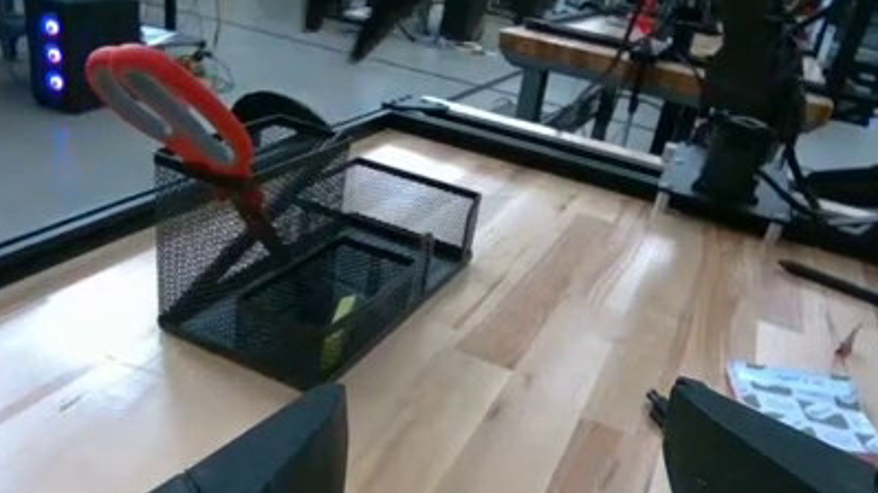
Prompt: wrist camera: gripper needs up or down to point at the red-handled scissors at (x=183, y=117)? Answer in a sentence.
Response: To face the red-handled scissors at (x=183, y=117) head-on, the arm should shift in its camera frame up.

Prompt: How far to go forward till I'm level with the red-handled scissors at (x=183, y=117)? Answer in a sentence.
Response: The approach-axis offset between the TCP and the red-handled scissors at (x=183, y=117) is 212 mm.

Prompt: Where does the red-handled scissors at (x=183, y=117) sit laterally compared with the fingertips? Answer in a sentence.
Response: The horizontal offset in the image from the tool tip to the red-handled scissors at (x=183, y=117) is 125 mm left.

